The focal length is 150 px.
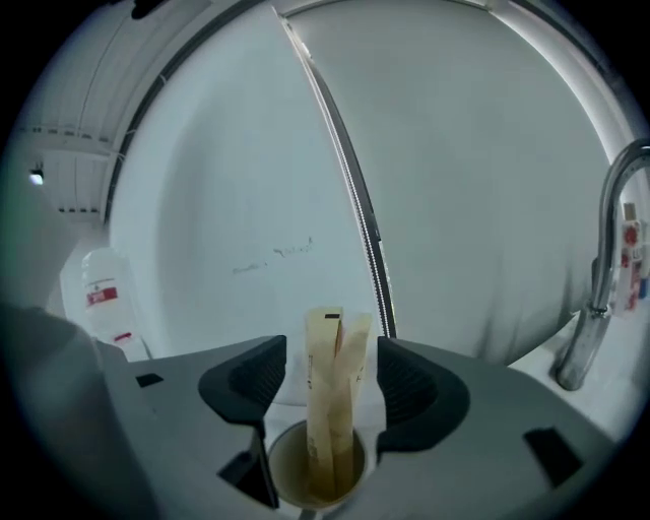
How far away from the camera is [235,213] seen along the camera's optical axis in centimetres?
18.4

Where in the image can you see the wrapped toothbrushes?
(331, 392)

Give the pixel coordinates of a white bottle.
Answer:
(103, 301)

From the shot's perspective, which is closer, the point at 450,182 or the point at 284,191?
the point at 284,191

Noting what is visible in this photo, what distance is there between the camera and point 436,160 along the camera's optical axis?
0.236m

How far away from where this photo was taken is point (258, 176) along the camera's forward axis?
0.572 feet

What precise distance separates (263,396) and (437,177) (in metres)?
0.390

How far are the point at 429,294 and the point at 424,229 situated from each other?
0.444ft

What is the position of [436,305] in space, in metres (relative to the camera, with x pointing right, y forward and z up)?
(0.232, 0.281, -0.094)

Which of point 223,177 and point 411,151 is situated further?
point 411,151

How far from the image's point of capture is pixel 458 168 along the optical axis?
22.0 centimetres

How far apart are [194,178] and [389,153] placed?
371 mm

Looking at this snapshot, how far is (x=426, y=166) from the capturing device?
245 mm

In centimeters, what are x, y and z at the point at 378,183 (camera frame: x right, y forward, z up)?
(10.4, 28.7, 16.0)

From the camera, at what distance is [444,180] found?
237 mm

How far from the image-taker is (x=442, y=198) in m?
0.246

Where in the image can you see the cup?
[289,477]

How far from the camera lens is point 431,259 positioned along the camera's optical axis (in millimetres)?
276

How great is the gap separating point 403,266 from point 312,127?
11.24 inches

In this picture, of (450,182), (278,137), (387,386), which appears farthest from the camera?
(450,182)
